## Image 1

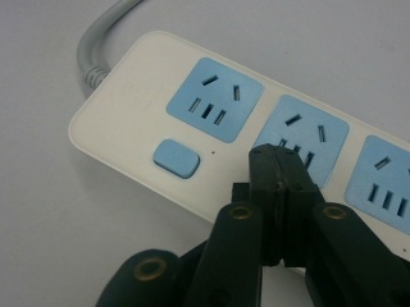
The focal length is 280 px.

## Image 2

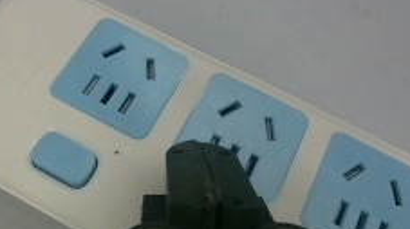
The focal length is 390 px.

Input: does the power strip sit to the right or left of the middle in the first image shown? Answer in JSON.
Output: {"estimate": "left"}
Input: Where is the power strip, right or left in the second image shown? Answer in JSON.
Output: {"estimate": "left"}
